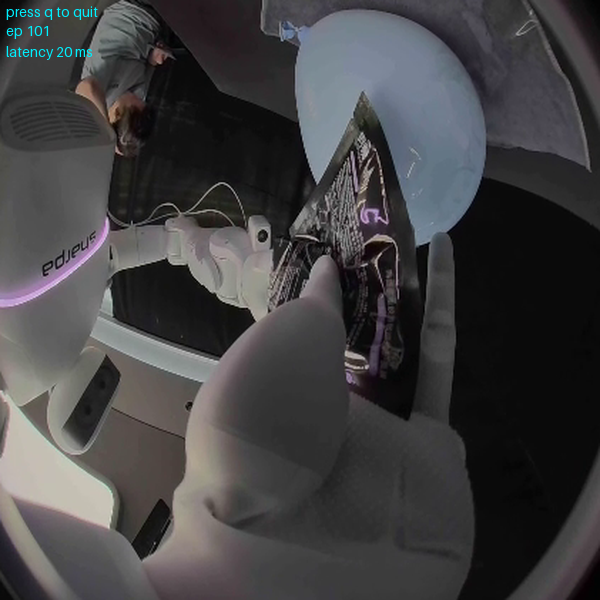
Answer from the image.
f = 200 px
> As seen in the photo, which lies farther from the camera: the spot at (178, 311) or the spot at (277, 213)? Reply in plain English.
The spot at (178, 311), by depth.
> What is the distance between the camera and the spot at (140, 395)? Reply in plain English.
It's roughly 1.14m from the lens.
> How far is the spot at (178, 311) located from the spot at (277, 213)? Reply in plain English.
Close to 0.99m.
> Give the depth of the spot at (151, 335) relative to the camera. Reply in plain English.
The spot at (151, 335) sits about 1.45m away.
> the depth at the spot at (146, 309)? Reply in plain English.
The camera is 1.34m from the spot at (146, 309).
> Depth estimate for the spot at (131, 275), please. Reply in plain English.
It's about 1.20m away.
